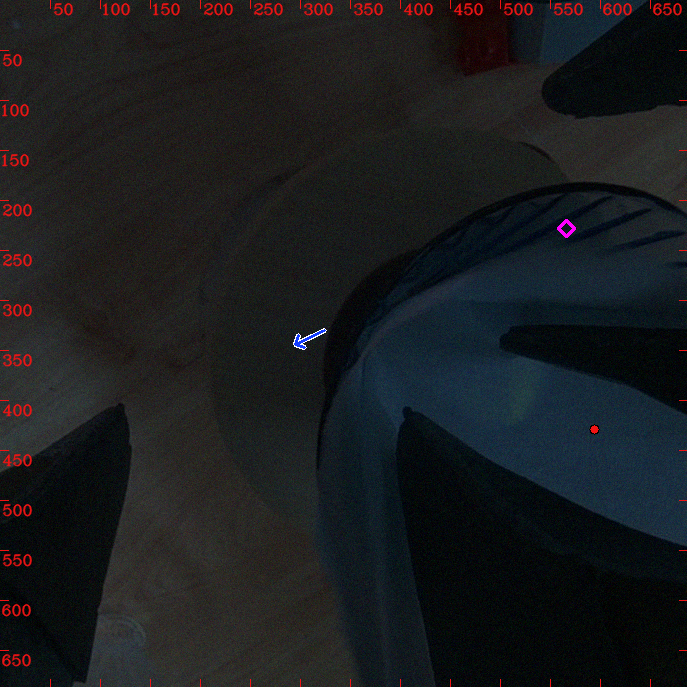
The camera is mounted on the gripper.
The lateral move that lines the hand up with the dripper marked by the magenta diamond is 6 centimeters to the right.
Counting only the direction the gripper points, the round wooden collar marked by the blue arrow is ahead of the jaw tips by 2 centimeters.
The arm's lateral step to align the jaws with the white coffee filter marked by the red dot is 8 centimeters to the right.
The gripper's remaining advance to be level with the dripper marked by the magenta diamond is 1 centimeter.
